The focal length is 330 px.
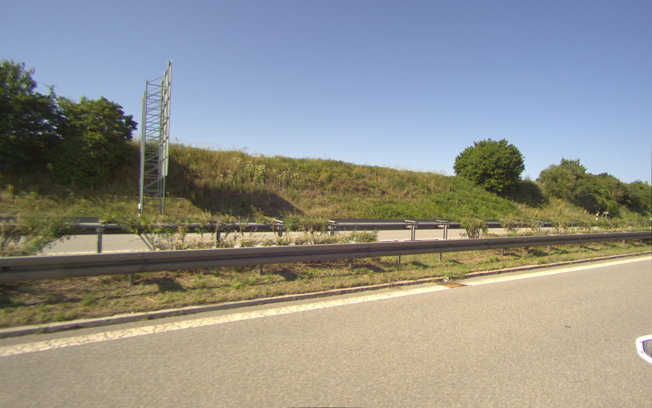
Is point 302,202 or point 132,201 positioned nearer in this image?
point 132,201

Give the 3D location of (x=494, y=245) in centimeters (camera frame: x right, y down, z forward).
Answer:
(455, 102, 914)

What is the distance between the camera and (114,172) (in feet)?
69.1

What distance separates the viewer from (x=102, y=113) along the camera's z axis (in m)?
20.0

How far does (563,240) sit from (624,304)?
6.29 m

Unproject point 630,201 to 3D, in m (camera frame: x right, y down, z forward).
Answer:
(60.85, -1.03, 67.31)

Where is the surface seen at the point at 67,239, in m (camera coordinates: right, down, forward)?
(-6.76, 0.82, 8.64)

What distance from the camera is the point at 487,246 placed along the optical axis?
8.92 metres

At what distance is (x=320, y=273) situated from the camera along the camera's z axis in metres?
6.43

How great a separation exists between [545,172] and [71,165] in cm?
5894

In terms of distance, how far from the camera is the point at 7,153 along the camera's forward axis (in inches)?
707

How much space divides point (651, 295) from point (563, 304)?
86.5 inches

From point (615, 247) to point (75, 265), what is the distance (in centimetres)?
1642

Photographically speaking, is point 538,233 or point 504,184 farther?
point 504,184

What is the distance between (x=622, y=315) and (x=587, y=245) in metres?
9.11

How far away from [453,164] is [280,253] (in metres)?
44.4

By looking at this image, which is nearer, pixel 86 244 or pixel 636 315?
pixel 636 315

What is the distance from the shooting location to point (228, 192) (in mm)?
23377

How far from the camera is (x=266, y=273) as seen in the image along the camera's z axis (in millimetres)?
6096

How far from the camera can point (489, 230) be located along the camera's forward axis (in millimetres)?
10389

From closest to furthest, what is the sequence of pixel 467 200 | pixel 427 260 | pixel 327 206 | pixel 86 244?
1. pixel 86 244
2. pixel 427 260
3. pixel 327 206
4. pixel 467 200

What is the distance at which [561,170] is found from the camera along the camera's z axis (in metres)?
50.2

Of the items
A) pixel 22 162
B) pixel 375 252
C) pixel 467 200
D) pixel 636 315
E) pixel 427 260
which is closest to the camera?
pixel 636 315
